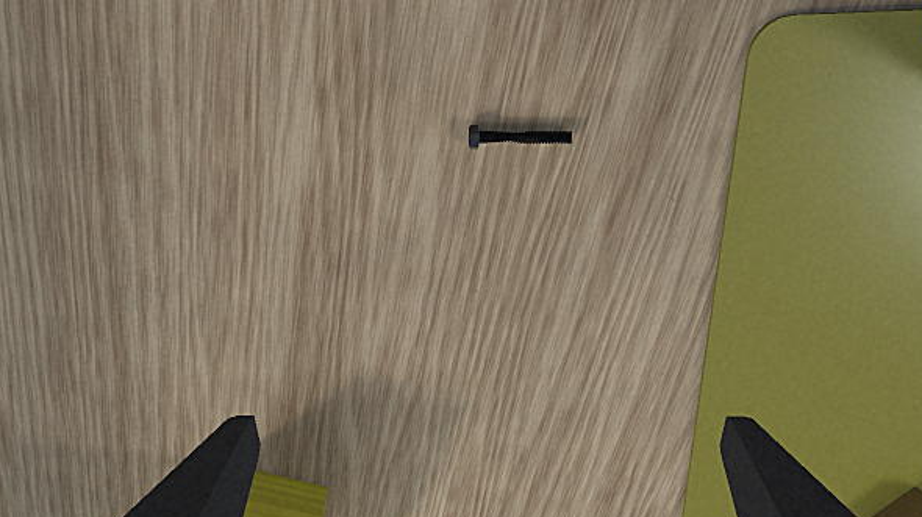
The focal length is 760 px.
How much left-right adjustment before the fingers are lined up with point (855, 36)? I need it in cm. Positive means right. 10.1
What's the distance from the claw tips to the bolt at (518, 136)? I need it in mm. 131
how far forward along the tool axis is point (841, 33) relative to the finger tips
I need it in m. 0.138
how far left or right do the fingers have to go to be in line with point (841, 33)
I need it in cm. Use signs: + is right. 9.7
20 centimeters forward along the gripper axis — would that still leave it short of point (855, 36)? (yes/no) no
